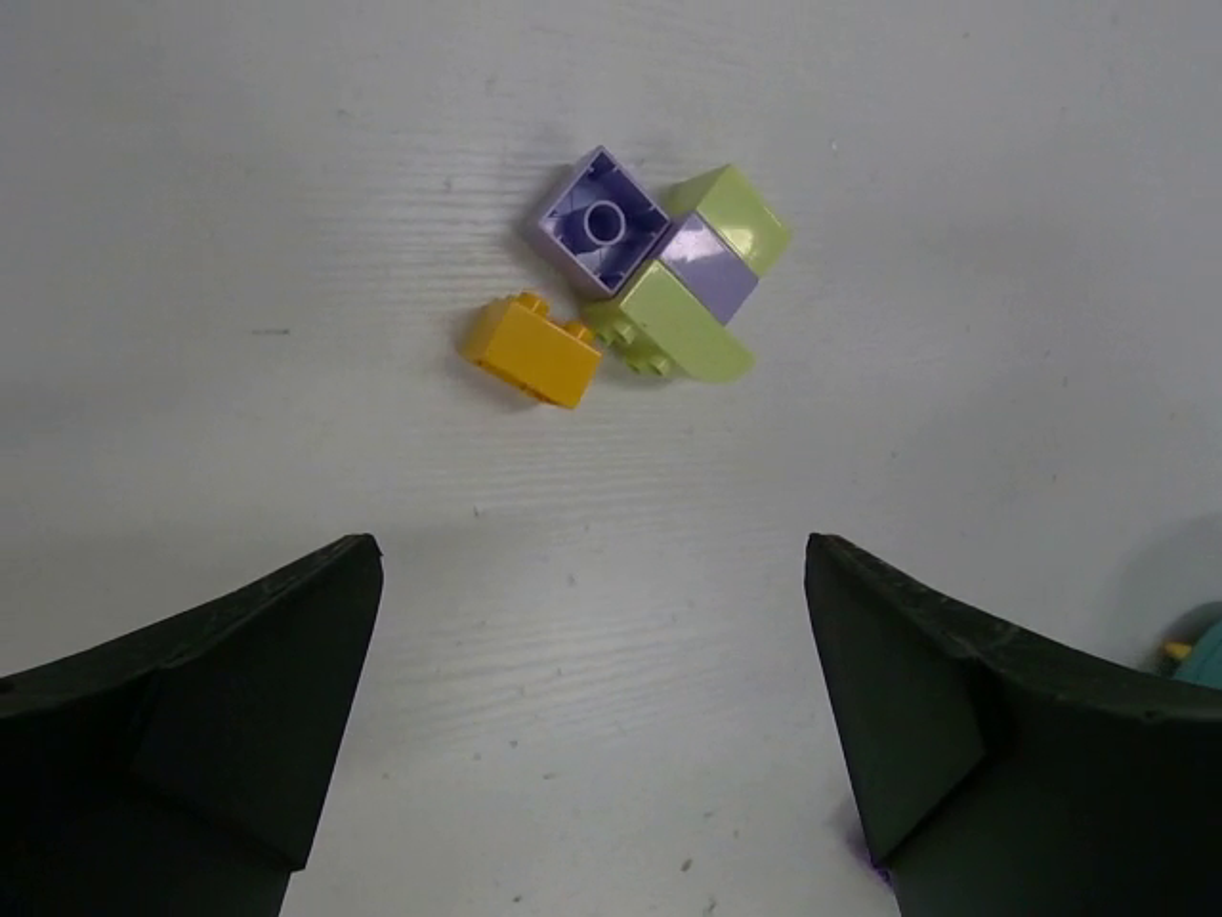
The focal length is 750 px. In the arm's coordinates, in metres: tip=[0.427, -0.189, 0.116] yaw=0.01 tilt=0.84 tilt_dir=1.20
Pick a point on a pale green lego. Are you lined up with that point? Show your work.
Pale green lego: pixel (663, 333)
Spot straight below the gripper: (480, 485)
Offset right in the image ≈ 0.050 m
Offset up in the image ≈ 0.047 m
Image right, in the arm's axes = (cos(yaw), sin(yaw)) = (cos(0.01), sin(0.01)) = (1.000, 0.010)
Image up, in the arm's axes = (-sin(yaw), cos(yaw)) = (-0.010, 1.000)
Move = offset right × image right + offset up × image up = 0.050 × (1.000, 0.010) + 0.047 × (-0.010, 1.000) = (0.050, 0.048) m
New position = tip + move = (0.427, -0.189) + (0.050, 0.048) = (0.477, -0.141) m
Length of the move = √(0.050² + 0.048²) = 0.069 m
Lined up (within 0.02 m)? 0.069 ≥ 0.02, so no
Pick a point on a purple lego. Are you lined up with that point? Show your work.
Purple lego: pixel (596, 228)
Spot straight below the gripper: (480, 485)
Offset right in the image ≈ 0.035 m
Offset up in the image ≈ 0.080 m
Image right, in the arm's axes = (cos(yaw), sin(yaw)) = (cos(0.01), sin(0.01)) = (1.000, 0.010)
Image up, in the arm's axes = (-sin(yaw), cos(yaw)) = (-0.010, 1.000)
Move = offset right × image right + offset up × image up = 0.035 × (1.000, 0.010) + 0.080 × (-0.010, 1.000) = (0.034, 0.080) m
New position = tip + move = (0.427, -0.189) + (0.034, 0.080) = (0.461, -0.109) m
Length of the move = √(0.034² + 0.080²) = 0.087 m
Lined up (within 0.02 m)? 0.087 ≥ 0.02, so no
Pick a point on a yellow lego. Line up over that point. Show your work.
Yellow lego: pixel (545, 358)
Spot straight below the gripper: (480, 485)
Offset right in the image ≈ 0.013 m
Offset up in the image ≈ 0.040 m
Image right, in the arm's axes = (cos(yaw), sin(yaw)) = (cos(0.01), sin(0.01)) = (1.000, 0.010)
Image up, in the arm's axes = (-sin(yaw), cos(yaw)) = (-0.010, 1.000)
Move = offset right × image right + offset up × image up = 0.013 × (1.000, 0.010) + 0.040 × (-0.010, 1.000) = (0.013, 0.040) m
New position = tip + move = (0.427, -0.189) + (0.013, 0.040) = (0.440, -0.149) m
Length of the move = √(0.013² + 0.040²) = 0.042 m
Already lined up (within 0.02 m)? 0.042 ≥ 0.02, so no
